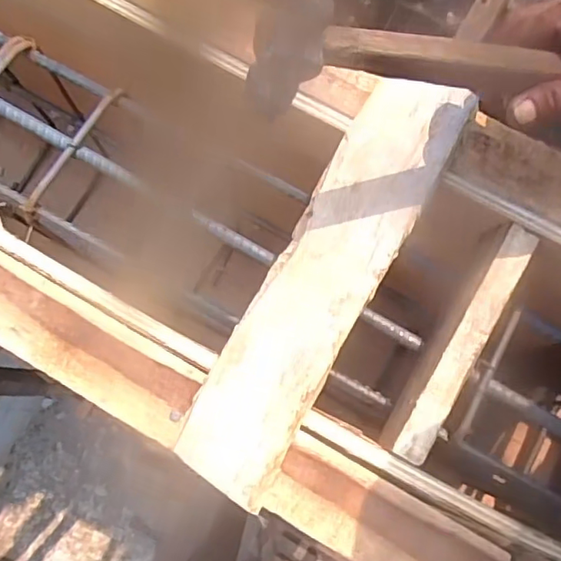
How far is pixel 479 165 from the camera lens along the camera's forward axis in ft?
1.474

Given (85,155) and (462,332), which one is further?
(85,155)

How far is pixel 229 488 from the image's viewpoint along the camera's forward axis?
0.381 metres

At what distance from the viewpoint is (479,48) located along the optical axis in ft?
1.084

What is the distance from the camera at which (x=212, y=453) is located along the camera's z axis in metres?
0.383

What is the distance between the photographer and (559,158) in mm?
451

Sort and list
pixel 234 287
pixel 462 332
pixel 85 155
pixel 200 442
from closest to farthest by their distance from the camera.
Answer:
pixel 200 442, pixel 462 332, pixel 85 155, pixel 234 287

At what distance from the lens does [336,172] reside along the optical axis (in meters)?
0.427

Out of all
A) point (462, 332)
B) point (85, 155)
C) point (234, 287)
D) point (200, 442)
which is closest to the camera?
point (200, 442)

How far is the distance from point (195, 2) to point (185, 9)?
1.1 centimetres

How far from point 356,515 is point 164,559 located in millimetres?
610

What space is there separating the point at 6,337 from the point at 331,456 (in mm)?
252

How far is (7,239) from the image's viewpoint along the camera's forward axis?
17.38 inches

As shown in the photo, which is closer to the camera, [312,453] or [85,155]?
[312,453]

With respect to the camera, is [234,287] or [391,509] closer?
[391,509]

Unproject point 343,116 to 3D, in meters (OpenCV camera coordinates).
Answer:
(0.050, -0.131, 0.458)

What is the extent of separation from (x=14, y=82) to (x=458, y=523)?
2.236ft

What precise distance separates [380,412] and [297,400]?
10.4cm

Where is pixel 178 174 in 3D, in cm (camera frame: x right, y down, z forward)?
(-11.2, -11.7, 63.1)

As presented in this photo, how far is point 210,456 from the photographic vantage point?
382mm

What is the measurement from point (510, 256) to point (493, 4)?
0.683 meters

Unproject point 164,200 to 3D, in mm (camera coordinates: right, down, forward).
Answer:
(-129, -90, 639)

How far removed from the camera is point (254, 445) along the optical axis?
1.270 feet
